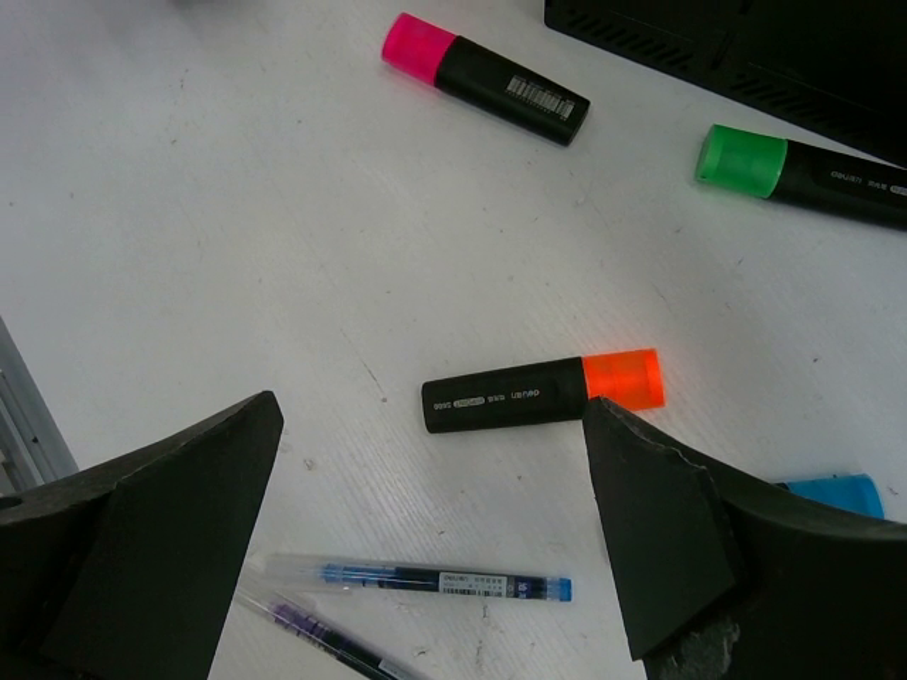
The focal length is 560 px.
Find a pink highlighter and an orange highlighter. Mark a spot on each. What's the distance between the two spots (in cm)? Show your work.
Pink highlighter: at (440, 57), depth ≈ 26.5 cm
Orange highlighter: at (553, 390), depth ≈ 24.0 cm
Difference across the image ≈ 16.6 cm
Depth difference = 26.5 - 24.0 = 2.5 cm
Total distance = sqrt(difference across the image^2 + depth difference^2) = sqrt(16.6^2 + 2.5^2) = 16.8 cm
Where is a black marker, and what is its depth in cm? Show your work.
Position in the image: (775, 169)
Edge pixels: (800, 204), (813, 146)
Size in pixels = sqrt((813 - 800)^2 + (204 - 146)^2) = 59 px
True size ≈ 2.5 cm
Distance from the camera = focal length * true size / size in pixels = 560 * 2.5 / 59 = 23.7 cm
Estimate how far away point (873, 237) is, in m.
0.243
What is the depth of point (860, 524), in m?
0.067
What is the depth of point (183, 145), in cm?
29.9
